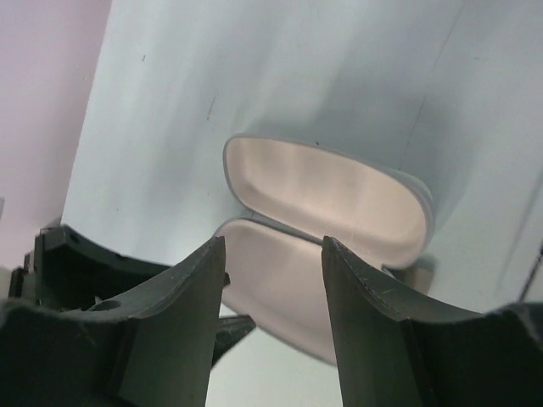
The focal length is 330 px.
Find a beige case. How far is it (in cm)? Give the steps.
Location: (304, 192)
Opposite edges: (283, 339), (339, 154)
Size in pixels = √((339 − 283)² + (339 − 154)²) = 193 px
True size ≈ 15.4 cm
Depth = focal length × true size ÷ size in pixels = 330 × 15.4 ÷ 193 = 26.3 cm
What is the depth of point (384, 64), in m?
0.246
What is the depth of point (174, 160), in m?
0.386
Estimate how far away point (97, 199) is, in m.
0.490
